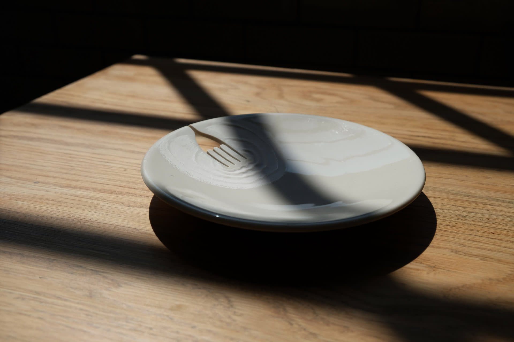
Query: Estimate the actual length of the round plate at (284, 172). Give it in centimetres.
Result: 22.0 cm
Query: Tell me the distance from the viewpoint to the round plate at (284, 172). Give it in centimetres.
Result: 51.4 cm
